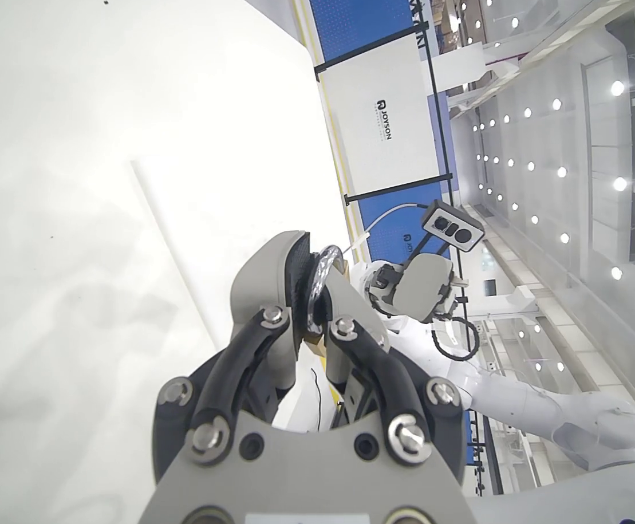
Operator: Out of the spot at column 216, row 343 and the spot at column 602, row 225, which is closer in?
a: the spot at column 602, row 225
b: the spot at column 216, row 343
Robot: b
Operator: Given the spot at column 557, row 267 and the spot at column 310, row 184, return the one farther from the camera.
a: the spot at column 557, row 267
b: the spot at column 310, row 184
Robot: a
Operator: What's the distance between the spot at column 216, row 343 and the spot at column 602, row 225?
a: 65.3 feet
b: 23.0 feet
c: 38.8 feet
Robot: b
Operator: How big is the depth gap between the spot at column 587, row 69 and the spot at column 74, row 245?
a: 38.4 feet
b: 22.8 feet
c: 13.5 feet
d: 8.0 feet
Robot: c
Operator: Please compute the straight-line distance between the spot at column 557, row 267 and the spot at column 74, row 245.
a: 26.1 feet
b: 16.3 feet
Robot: a
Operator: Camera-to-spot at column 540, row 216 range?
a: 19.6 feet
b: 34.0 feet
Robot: a
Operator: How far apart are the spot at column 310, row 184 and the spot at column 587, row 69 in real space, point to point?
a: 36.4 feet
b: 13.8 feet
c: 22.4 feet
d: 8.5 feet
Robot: c
